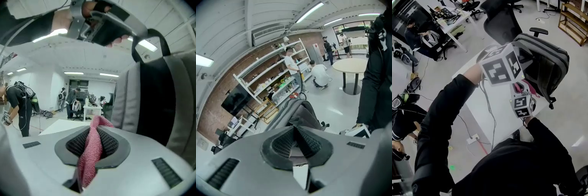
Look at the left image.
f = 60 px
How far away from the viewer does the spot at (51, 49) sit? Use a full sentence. Seen from the camera, the spot at (51, 49) lies at a depth of 51 inches.
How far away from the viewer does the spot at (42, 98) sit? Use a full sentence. Seen from the camera, the spot at (42, 98) lies at a depth of 93 inches.
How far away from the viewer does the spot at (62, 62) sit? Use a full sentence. Seen from the camera, the spot at (62, 62) lies at a depth of 102 inches.
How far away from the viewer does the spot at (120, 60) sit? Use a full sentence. Seen from the camera, the spot at (120, 60) lies at a depth of 94 inches.
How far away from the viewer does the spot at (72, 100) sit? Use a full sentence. Seen from the camera, the spot at (72, 100) lies at a depth of 94 inches.
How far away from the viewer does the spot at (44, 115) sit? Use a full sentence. Seen from the camera, the spot at (44, 115) lies at a depth of 82 inches.
